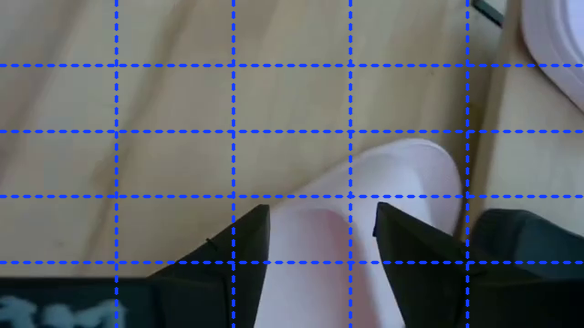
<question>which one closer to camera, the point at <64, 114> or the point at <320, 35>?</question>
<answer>The point at <64, 114>.</answer>
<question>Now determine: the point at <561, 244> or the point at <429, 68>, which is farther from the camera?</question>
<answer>The point at <429, 68>.</answer>
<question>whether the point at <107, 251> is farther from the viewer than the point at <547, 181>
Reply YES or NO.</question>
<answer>NO.</answer>
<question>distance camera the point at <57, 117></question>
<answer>15.3 cm.</answer>
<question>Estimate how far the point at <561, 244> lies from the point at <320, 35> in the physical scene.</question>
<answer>20.9 cm.</answer>
